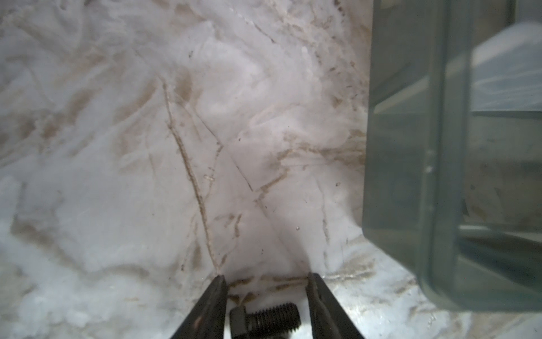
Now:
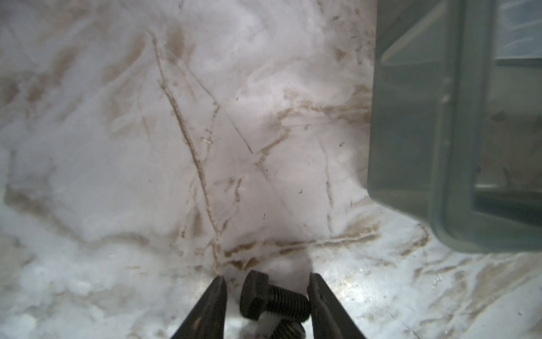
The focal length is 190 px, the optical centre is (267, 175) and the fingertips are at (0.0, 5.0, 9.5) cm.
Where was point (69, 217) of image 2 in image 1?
[73, 247]
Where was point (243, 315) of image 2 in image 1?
out of view
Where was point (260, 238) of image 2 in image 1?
[258, 273]
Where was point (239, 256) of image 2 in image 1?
[237, 291]
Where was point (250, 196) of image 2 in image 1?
[249, 232]
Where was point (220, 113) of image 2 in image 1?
[223, 152]
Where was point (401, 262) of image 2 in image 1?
[396, 300]
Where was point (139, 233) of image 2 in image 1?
[139, 265]
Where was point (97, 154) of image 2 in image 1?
[104, 188]
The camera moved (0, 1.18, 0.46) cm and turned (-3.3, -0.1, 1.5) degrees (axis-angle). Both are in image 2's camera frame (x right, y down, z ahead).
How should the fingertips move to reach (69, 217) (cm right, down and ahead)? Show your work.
Same point in image 1: (73, 247)
Lens distortion: small
Corrected for the turn = (73, 247) rotated by (3.3, 0.1, -1.5) degrees = (79, 240)
Shift in y = 240 - 217 = 23 px
Pixels from centre = 240 - 175 = 65 px
Depth = (focal length * move down - pixels from centre * move ahead) / shift = (190 * 1.18 - 65 * 0.46) / 23 = (224.2 - 29.9) / 23 = 194.3 / 23 = 8.4 cm
Right of the camera ~ -8.8 cm
Down from the camera ~ 1.7 cm
From the fingertips = (right, down, depth) - fingertips = (-8.8, 1.7, 8.4) - (0.0, 5.0, 9.5) = (-8.8, -3.3, -1.1) cm
Is that point where the fingertips would close? no
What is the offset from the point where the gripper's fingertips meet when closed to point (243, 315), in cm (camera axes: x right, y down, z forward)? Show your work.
Same point in image 1: out of view, so can't triangulate
Depth ~ 8.4 cm
Right of the camera ~ -1.1 cm
Down from the camera ~ 5.8 cm
From the fingertips = (right, down, depth) - fingertips = (-1.1, 5.8, 8.4) - (0.0, 5.0, 9.5) = (-1.1, 0.8, -1.1) cm
Is that point where the fingertips would close? yes
